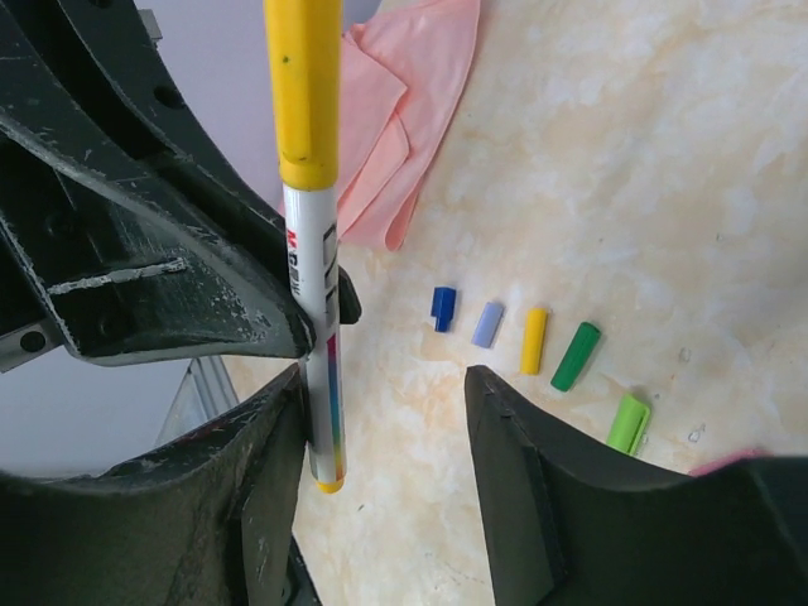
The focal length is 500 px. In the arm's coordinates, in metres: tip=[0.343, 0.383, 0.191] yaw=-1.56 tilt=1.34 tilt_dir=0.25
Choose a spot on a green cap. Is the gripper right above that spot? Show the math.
Green cap: pixel (587, 335)
Where the gripper would land: (391, 374)
Offset right in the image ~ -0.010 m, ignoring height (the point only appears right of the landing spot because of the viewpoint)
Offset up in the image ~ 0.050 m
Image right, in the arm's axes = (cos(yaw), sin(yaw)) = (cos(-1.56), sin(-1.56)) = (0.011, -1.000)
Image up, in the arm's axes = (-sin(yaw), cos(yaw)) = (1.000, 0.011)
Move = offset right * image right + offset up * image up = -0.010 * (0.011, -1.000) + 0.050 * (1.000, 0.011) = (0.050, 0.011) m
Target = tip + move = (0.343, 0.383) + (0.050, 0.011) = (0.393, 0.394) m
Distance to move = sqrt(0.050**2 + 0.011**2) = 0.051 m
Lined up (within 0.02 m)? 0.051 >= 0.02, so no
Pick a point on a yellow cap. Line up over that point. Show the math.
Yellow cap: pixel (537, 316)
Where the gripper would land: (391, 374)
Offset right in the image ~ -0.041 m, ignoring height (the point only appears right of the landing spot because of the viewpoint)
Offset up in the image ~ 0.069 m
Image right, in the arm's axes = (cos(yaw), sin(yaw)) = (cos(-1.56), sin(-1.56)) = (0.011, -1.000)
Image up, in the arm's axes = (-sin(yaw), cos(yaw)) = (1.000, 0.011)
Move = offset right * image right + offset up * image up = -0.041 * (0.011, -1.000) + 0.069 * (1.000, 0.011) = (0.069, 0.042) m
Target = tip + move = (0.343, 0.383) + (0.069, 0.042) = (0.412, 0.425) m
Distance to move = sqrt(0.069**2 + 0.042**2) = 0.081 m
Already lined up (within 0.02 m)? 0.081 >= 0.02, so no
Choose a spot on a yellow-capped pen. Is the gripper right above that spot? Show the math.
Yellow-capped pen: pixel (304, 28)
Where the gripper would land: (391, 374)
Offset right in the image ~ 0.060 m, ignoring height (the point only appears left of the landing spot because of the viewpoint)
Offset up in the image ~ 0.028 m
Image right, in the arm's axes = (cos(yaw), sin(yaw)) = (cos(-1.56), sin(-1.56)) = (0.011, -1.000)
Image up, in the arm's axes = (-sin(yaw), cos(yaw)) = (1.000, 0.011)
Move = offset right * image right + offset up * image up = 0.060 * (0.011, -1.000) + 0.028 * (1.000, 0.011) = (0.029, -0.060) m
Target = tip + move = (0.343, 0.383) + (0.029, -0.060) = (0.372, 0.323) m
Distance to move = sqrt(0.029**2 + (-0.060)**2) = 0.067 m
Lined up (within 0.02 m)? 0.067 >= 0.02, so no
